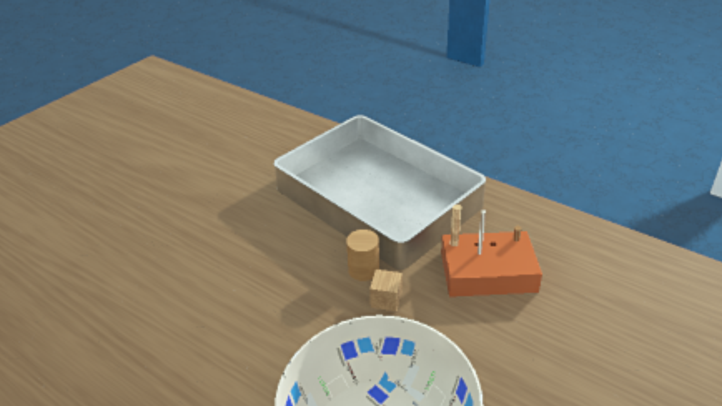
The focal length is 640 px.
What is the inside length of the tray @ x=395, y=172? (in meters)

0.22

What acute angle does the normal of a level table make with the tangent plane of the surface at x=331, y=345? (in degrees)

7

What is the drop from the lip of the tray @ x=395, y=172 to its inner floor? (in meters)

0.04

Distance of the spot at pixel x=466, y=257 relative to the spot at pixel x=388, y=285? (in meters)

0.09

